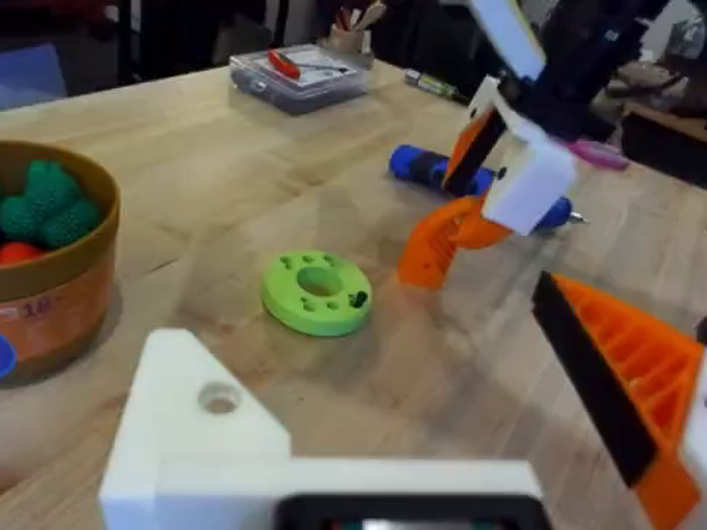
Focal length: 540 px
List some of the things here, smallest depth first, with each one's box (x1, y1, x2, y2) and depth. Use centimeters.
- green plastic ring: [262, 250, 373, 337]; 44.3 cm
- blue screwdriver: [389, 144, 588, 231]; 62.2 cm
- clear plastic box: [230, 44, 370, 115]; 75.0 cm
- green marker: [404, 69, 470, 105]; 94.6 cm

